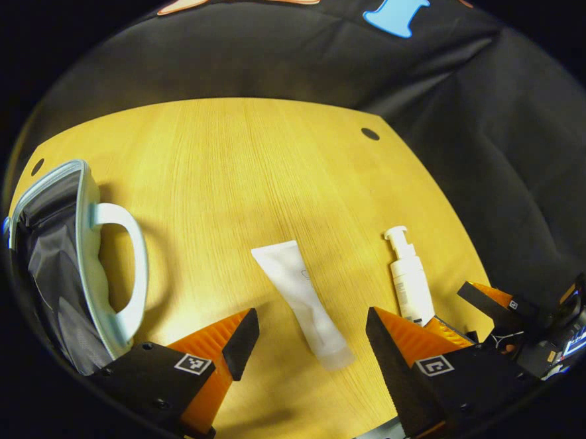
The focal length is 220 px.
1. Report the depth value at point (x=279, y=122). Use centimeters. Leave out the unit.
41.8
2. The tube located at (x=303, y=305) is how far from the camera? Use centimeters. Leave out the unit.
19.8
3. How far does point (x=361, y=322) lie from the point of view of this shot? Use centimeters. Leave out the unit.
22.1
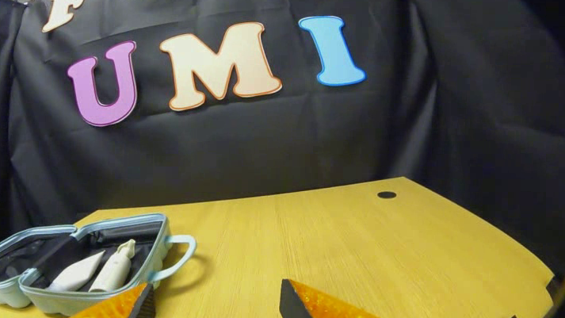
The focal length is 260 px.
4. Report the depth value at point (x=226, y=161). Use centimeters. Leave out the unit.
77.8
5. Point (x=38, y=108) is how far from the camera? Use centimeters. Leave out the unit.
57.9
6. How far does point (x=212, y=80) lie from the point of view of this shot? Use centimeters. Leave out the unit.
73.5
